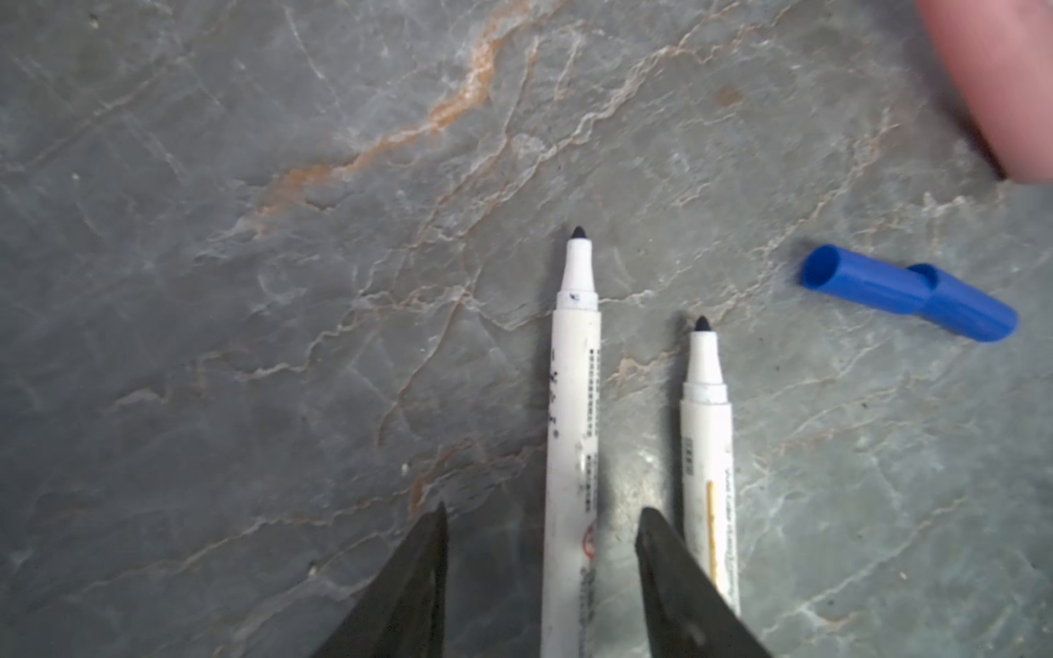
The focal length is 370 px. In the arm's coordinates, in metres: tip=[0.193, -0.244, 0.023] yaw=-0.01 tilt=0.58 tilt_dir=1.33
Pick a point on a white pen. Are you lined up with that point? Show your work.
White pen: pixel (568, 585)
Where the gripper would land: (523, 517)
Gap right in the image ≈ 0.010 m
Gap up in the image ≈ -0.013 m
Image right, in the arm's axes = (cos(yaw), sin(yaw)) = (cos(-0.01), sin(-0.01)) = (1.000, -0.010)
Image up, in the arm's axes = (-sin(yaw), cos(yaw)) = (0.010, 1.000)
Move = gap right × image right + gap up × image up = 0.010 × (1.000, -0.010) + (-0.013) × (0.010, 1.000) = (0.010, -0.013) m
Goal = tip + move = (0.193, -0.244) + (0.010, -0.013) = (0.203, -0.257) m
Distance to move = √(0.010² + (-0.013)²) = 0.016 m
Lined up (within 0.02 m)? 0.016 < 0.02, so yes
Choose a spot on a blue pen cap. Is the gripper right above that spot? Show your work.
Blue pen cap: pixel (963, 309)
Where the gripper would land: (523, 517)
Gap right in the image ≈ 0.137 m
Gap up in the image ≈ 0.056 m
Image right, in the arm's axes = (cos(yaw), sin(yaw)) = (cos(-0.01), sin(-0.01)) = (1.000, -0.010)
Image up, in the arm's axes = (-sin(yaw), cos(yaw)) = (0.010, 1.000)
Move = gap right × image right + gap up × image up = 0.137 × (1.000, -0.010) + 0.056 × (0.010, 1.000) = (0.138, 0.055) m
Goal = tip + move = (0.193, -0.244) + (0.138, 0.055) = (0.331, -0.189) m
Distance to move = √(0.138² + 0.055²) = 0.149 m
Lined up (within 0.02 m)? 0.149 ≥ 0.02, so no
